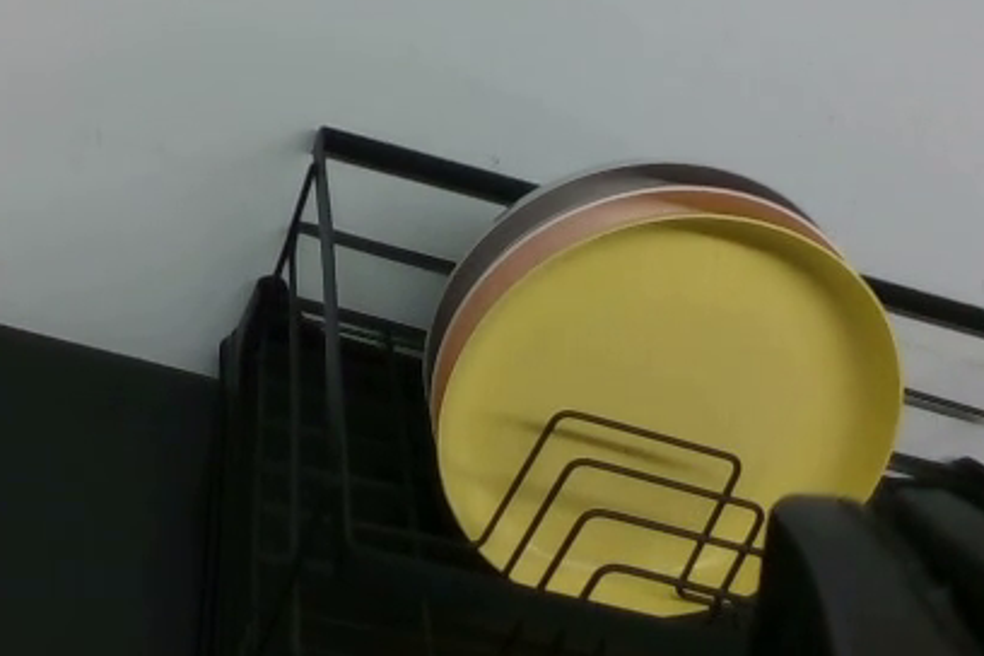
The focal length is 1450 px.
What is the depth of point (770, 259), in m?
0.619
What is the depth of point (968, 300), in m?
0.771
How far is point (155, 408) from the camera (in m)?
0.722
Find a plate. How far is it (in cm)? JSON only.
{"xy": [705, 331], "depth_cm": 63.0}
